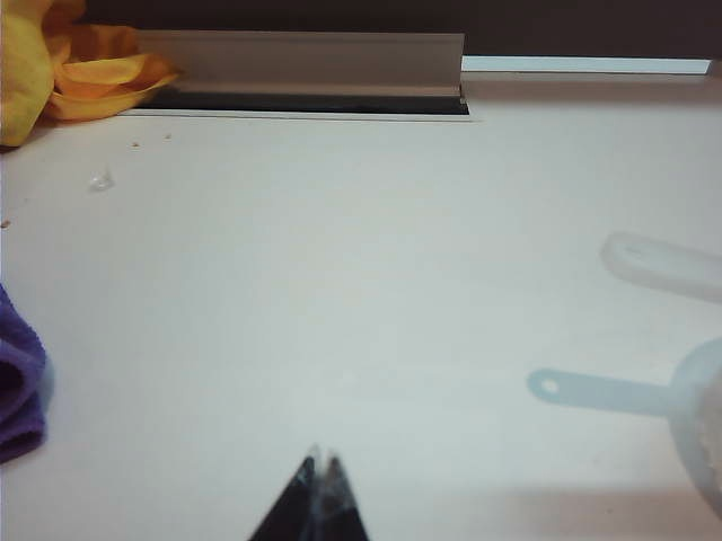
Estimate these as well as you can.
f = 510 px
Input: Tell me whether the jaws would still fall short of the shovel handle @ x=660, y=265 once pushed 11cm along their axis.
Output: yes
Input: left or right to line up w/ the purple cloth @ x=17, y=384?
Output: left
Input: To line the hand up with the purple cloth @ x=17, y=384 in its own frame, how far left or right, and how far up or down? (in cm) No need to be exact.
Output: left by 15cm, down by 8cm
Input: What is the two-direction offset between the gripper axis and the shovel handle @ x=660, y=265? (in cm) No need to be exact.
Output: right by 19cm, down by 8cm
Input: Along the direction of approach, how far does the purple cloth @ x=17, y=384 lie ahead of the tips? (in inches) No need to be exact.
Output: roughly 4in
